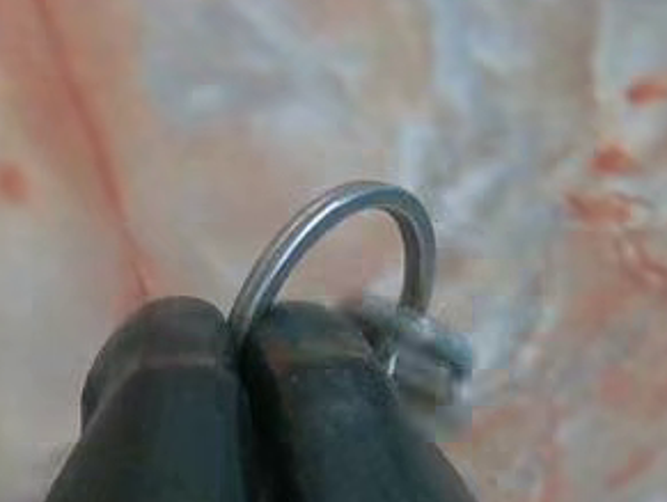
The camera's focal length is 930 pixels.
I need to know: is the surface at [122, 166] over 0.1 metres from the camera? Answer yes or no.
Yes.

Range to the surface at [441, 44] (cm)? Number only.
26.3

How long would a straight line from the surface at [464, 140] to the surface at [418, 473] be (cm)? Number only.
22.7

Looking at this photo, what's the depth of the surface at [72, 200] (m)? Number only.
0.244

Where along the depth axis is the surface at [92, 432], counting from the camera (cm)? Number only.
6.9

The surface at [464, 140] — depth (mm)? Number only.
285

